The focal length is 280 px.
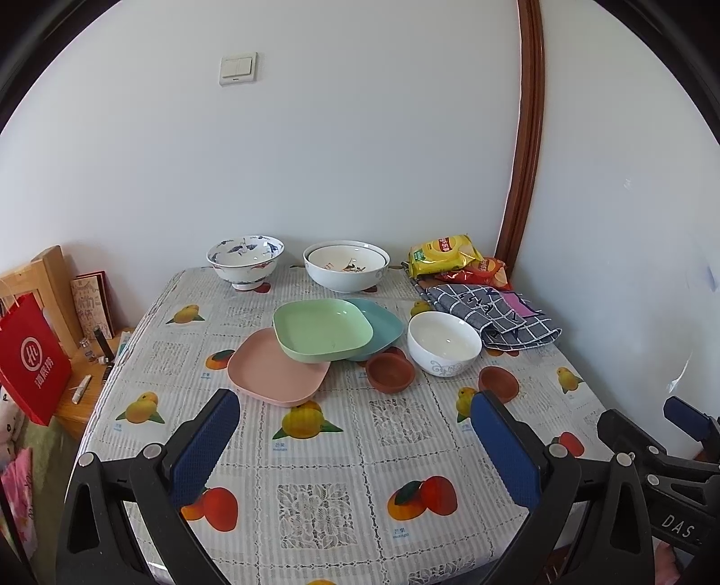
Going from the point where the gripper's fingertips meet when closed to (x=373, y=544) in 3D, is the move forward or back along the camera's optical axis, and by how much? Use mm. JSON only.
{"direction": "forward", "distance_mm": 79}

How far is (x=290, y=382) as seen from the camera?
38.3 cm

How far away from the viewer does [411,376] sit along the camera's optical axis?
38.2 centimetres

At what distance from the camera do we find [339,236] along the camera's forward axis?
71.7cm

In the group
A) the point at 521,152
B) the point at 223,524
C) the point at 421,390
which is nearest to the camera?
the point at 223,524

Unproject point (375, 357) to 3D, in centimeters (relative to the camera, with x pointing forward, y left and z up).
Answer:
(41.1, -3.0, -6.5)

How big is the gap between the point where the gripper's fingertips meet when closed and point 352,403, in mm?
255

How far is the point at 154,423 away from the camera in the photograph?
0.284 metres

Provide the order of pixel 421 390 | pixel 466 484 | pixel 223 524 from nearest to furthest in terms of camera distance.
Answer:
1. pixel 223 524
2. pixel 466 484
3. pixel 421 390

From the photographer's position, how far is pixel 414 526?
22.7 centimetres

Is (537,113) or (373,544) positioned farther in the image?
(537,113)

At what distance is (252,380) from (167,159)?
0.606 m

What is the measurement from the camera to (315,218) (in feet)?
2.224

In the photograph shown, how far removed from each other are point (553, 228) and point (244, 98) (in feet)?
2.878

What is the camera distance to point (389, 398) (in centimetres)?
38.2

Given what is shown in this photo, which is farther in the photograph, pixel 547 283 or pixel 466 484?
pixel 547 283

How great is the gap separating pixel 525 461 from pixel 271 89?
2.462 feet

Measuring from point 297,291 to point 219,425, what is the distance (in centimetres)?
52.8

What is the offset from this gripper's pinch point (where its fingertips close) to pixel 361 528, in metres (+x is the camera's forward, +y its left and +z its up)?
(0.095, -0.006, -0.189)

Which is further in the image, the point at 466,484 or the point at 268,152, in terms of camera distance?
the point at 268,152

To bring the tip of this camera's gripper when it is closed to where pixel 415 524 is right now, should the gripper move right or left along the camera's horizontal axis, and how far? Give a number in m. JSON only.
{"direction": "right", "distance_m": 0.064}

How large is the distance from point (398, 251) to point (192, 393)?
62.8 cm

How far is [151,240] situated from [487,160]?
0.987 m

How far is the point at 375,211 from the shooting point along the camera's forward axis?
69.7cm

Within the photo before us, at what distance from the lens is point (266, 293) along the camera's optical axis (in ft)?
1.926

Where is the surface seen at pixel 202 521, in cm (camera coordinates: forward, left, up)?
(19.8, 16.4, -22.2)

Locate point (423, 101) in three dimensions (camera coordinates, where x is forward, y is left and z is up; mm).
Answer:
(545, -175, 546)
